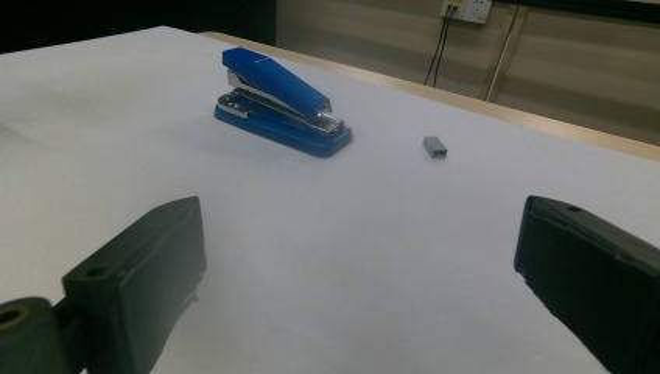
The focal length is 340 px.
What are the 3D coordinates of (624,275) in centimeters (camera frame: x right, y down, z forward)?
(5.6, 1.7, 6.4)

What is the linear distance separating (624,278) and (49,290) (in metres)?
0.227

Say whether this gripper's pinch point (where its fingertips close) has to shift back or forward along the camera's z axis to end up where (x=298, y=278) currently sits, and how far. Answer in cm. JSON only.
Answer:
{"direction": "forward", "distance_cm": 7.1}

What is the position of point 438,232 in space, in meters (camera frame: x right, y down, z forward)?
(0.070, 0.030, 0.217)

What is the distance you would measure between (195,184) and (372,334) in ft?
0.525

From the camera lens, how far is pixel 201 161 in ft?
0.875

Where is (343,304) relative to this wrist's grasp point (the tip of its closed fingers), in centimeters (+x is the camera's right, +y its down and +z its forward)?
(-0.2, 5.4, 6.0)

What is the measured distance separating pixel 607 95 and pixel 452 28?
0.597 metres

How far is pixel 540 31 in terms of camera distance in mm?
1195

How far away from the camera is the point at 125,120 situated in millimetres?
312

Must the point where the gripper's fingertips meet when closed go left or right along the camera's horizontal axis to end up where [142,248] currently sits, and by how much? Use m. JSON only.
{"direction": "left", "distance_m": 0.045}

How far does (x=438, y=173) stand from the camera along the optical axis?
271 millimetres

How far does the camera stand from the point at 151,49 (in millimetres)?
487

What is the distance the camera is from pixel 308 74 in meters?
0.440

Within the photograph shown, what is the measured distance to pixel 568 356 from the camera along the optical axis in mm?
156

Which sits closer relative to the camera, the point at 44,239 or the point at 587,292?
the point at 587,292

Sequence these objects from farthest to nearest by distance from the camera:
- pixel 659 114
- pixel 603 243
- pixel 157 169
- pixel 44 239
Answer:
1. pixel 659 114
2. pixel 157 169
3. pixel 44 239
4. pixel 603 243

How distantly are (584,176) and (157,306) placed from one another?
0.329m

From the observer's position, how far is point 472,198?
0.813 ft

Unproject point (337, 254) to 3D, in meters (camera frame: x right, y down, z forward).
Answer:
(0.004, 0.040, 0.198)

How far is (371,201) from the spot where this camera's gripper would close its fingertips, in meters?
0.128

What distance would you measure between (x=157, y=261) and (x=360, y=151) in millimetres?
237

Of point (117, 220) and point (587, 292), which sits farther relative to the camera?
point (117, 220)

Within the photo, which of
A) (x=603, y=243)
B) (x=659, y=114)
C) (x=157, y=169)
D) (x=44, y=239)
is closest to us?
(x=603, y=243)

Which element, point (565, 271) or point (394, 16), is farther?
point (394, 16)

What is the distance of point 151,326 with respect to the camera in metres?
0.065

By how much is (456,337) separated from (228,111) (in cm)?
26.0
